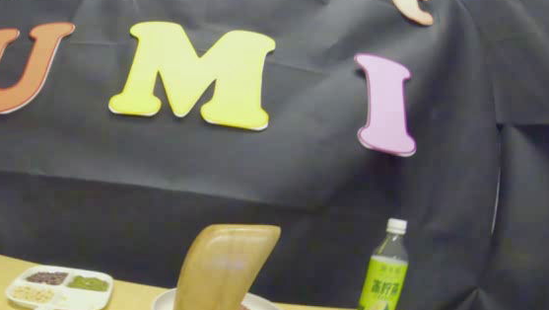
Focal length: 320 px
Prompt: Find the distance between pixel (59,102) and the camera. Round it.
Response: It's roughly 58 cm from the lens.

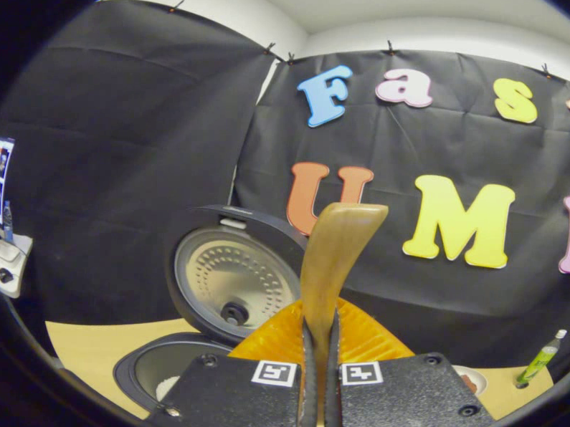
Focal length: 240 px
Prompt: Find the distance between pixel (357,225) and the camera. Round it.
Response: It's roughly 9 cm from the lens.

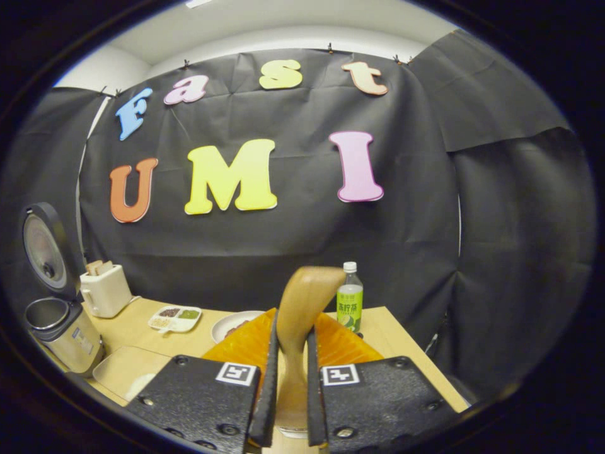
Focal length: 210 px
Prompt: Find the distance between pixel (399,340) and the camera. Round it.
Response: It's roughly 37 cm from the lens.

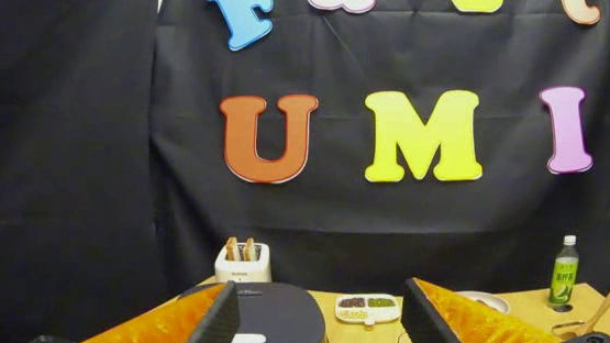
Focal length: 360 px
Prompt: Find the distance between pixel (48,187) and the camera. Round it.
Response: It's roughly 78 cm from the lens.

